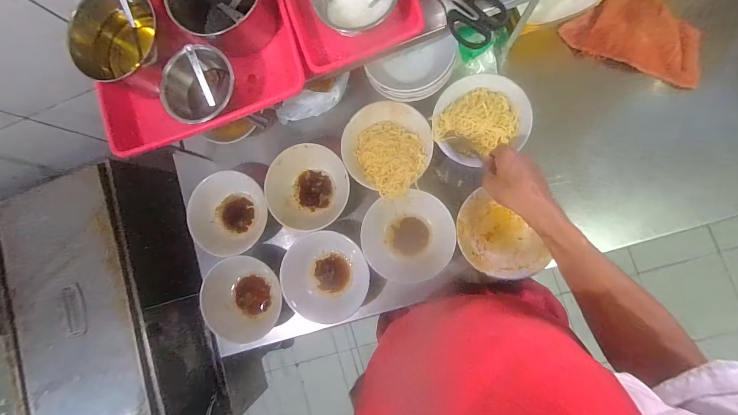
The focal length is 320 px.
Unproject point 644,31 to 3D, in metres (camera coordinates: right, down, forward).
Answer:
(0.454, -0.289, 0.529)

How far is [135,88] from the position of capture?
490mm

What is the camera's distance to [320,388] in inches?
56.69

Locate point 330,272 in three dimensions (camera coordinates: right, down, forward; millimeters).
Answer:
(-71, 122, 599)

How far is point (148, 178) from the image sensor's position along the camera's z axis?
0.73 metres

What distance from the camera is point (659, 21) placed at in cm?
52.1

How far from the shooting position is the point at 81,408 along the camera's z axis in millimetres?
724

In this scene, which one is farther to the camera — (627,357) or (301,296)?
(301,296)

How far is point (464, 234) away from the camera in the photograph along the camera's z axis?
1.778 feet

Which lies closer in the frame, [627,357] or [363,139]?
[627,357]

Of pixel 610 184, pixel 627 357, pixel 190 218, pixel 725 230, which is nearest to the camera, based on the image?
pixel 627 357

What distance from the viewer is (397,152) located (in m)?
0.57

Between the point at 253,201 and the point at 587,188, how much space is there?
0.61m

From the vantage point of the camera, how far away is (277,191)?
0.60 meters

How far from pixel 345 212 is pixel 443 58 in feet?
1.06

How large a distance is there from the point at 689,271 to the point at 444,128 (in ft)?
4.86

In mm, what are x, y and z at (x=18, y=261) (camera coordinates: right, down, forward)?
(-781, 121, 715)

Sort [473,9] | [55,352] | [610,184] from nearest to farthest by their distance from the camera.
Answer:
[473,9] < [610,184] < [55,352]

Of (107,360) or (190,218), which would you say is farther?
(107,360)

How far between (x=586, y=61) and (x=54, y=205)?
1171 mm

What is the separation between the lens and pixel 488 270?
526 mm

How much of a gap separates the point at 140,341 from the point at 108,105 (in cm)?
51.2

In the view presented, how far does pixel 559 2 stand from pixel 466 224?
1.360 feet
